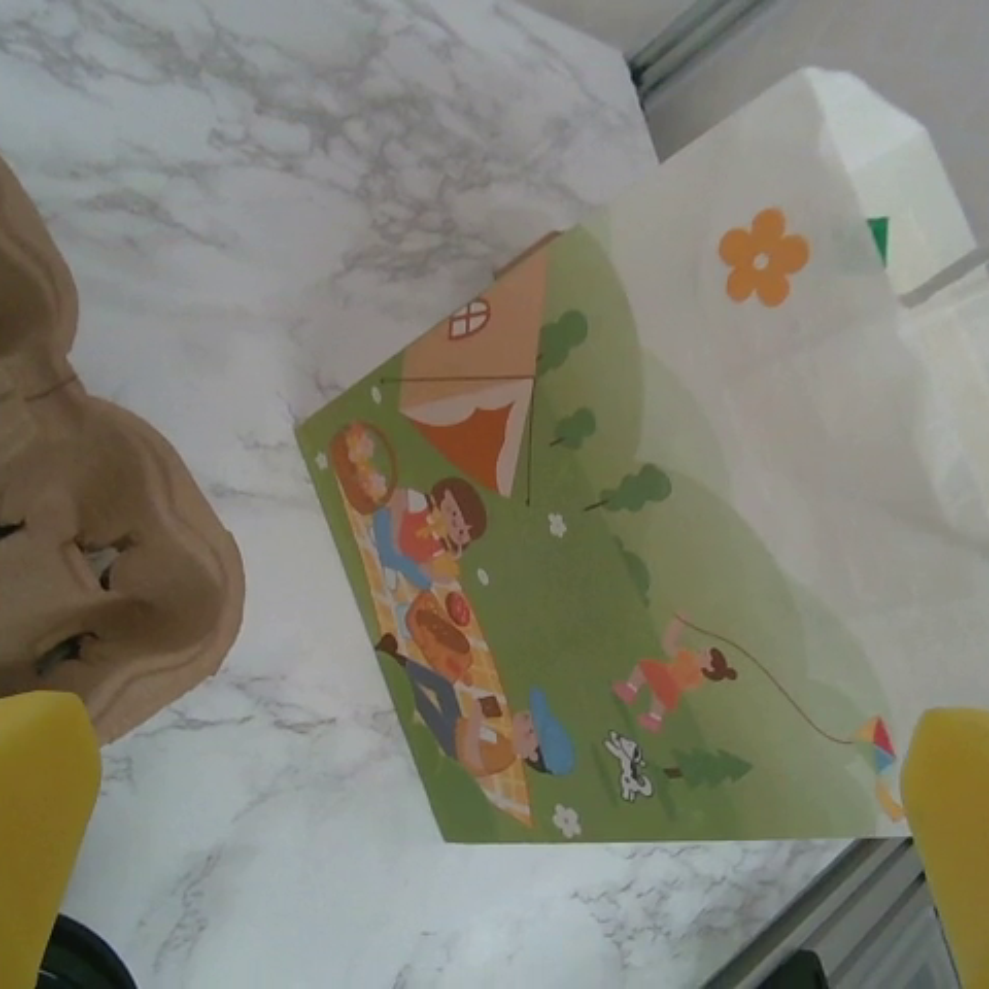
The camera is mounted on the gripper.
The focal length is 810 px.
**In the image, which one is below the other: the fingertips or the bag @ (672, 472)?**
the fingertips

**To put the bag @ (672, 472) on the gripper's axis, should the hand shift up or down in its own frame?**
down

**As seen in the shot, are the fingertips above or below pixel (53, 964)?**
above

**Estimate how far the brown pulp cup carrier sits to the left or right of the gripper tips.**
left: 162 mm

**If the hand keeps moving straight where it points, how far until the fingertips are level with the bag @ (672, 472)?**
155 mm

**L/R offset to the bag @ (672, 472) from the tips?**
right: 52 mm

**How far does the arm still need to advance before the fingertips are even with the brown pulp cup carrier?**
158 mm

